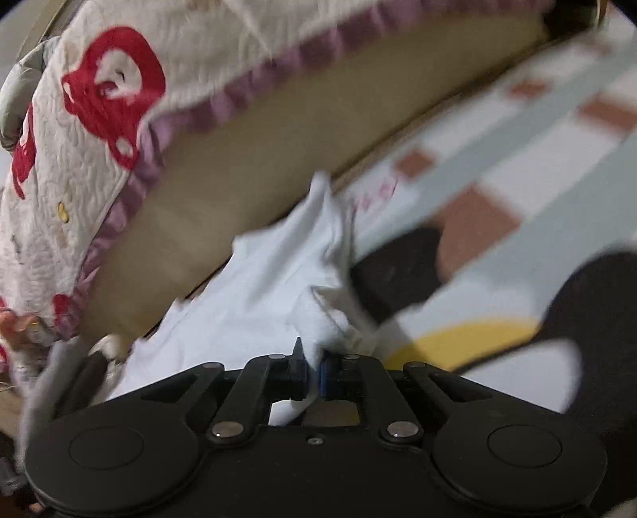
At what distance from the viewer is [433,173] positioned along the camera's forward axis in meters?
0.263

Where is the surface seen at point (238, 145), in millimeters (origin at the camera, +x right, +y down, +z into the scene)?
(-110, -188, 388)

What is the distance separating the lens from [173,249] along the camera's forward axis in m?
0.483

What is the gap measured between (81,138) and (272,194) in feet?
1.151

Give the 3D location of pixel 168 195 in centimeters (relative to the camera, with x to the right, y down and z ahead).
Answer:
(-23.6, -12.8, 42.2)

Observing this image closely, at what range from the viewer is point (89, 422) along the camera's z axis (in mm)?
47

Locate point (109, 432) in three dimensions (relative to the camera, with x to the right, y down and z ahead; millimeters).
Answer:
(-44, 34, 46)

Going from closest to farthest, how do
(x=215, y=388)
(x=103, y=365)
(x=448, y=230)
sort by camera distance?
(x=215, y=388) < (x=448, y=230) < (x=103, y=365)

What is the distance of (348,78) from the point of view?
1.108 feet

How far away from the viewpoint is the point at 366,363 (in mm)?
95

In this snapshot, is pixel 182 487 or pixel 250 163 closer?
pixel 182 487

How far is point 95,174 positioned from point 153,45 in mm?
230

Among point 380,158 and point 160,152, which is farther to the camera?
point 380,158

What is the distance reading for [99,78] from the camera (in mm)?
282

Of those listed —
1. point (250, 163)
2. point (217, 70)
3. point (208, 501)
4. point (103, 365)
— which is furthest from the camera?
point (103, 365)

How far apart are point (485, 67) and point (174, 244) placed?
59.7cm

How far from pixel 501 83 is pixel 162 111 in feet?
1.493

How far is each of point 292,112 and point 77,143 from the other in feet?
1.204

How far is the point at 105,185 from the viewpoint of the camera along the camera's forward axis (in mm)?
385

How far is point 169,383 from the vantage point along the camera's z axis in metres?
0.075

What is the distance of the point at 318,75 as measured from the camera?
333 millimetres

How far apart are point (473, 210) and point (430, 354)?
0.117 meters

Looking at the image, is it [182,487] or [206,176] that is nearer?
[182,487]
